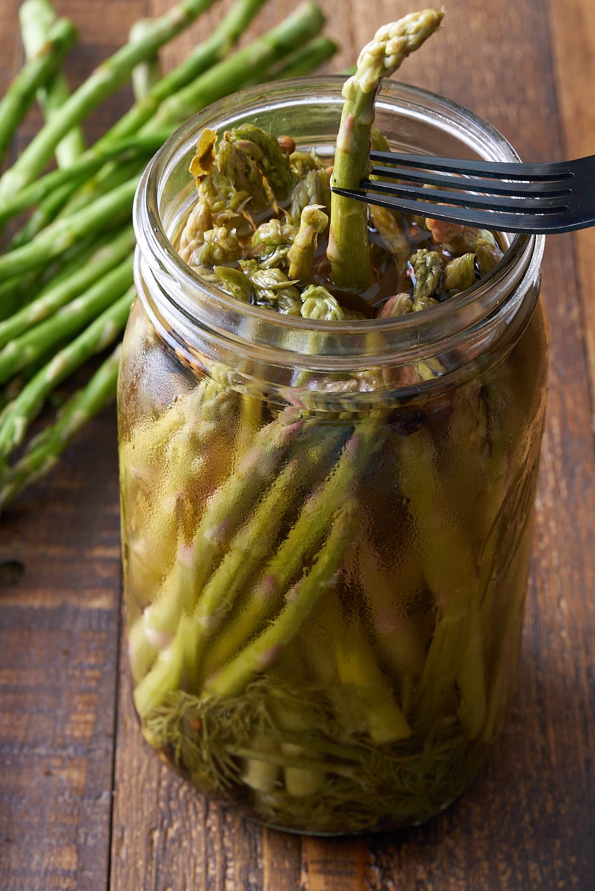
Q1. Could you tell me whether the mason jar rim seen at (308, 331) would fit into a gap 10 cm wide? Answer yes or no.
A1. yes

Q2. would the glass mason jar seen at (327, 505) be more than 4 cm across
Answer yes or no.
A2. yes

